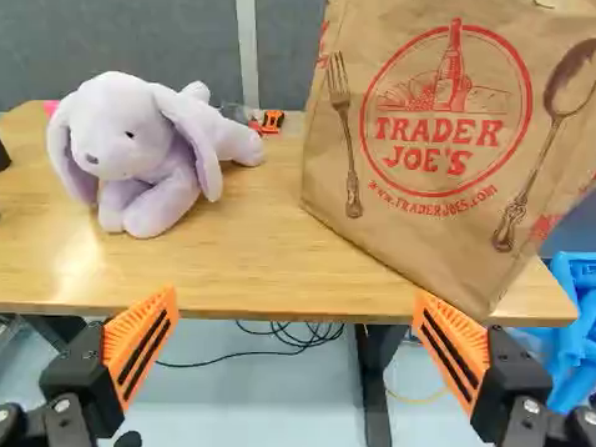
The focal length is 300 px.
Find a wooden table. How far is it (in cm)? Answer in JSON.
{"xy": [238, 282], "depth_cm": 36.6}
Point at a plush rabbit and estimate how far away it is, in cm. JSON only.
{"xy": [144, 151], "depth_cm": 35.2}
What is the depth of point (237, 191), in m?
0.507
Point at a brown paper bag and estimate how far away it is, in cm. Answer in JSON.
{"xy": [438, 109], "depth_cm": 33.8}
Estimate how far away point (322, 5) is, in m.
0.664
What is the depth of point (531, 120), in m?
0.281
